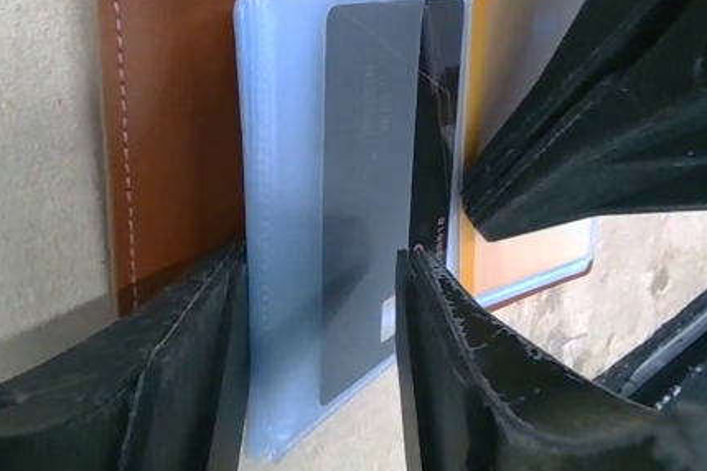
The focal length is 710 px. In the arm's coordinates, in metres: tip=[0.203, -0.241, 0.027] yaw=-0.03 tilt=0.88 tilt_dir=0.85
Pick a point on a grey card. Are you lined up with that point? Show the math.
Grey card: at (374, 28)
Where the gripper would land, going straight down: (325, 262)
Error right in the image ≈ 0.010 m
Error up in the image ≈ 0.048 m
Image right, in the arm's axes = (cos(yaw), sin(yaw)) = (cos(-0.03), sin(-0.03)) = (1.000, -0.030)
Image up, in the arm's axes = (-sin(yaw), cos(yaw)) = (0.030, 1.000)
Move = error right * image right + error up * image up = 0.010 * (1.000, -0.030) + 0.048 * (0.030, 1.000) = (0.011, 0.048) m
Goal = tip + move = (0.203, -0.241) + (0.011, 0.048) = (0.214, -0.193) m
Length of the move = sqrt(0.011^2 + 0.048^2) = 0.049 m
Lined up (within 0.02 m)? 0.049 >= 0.02, so no
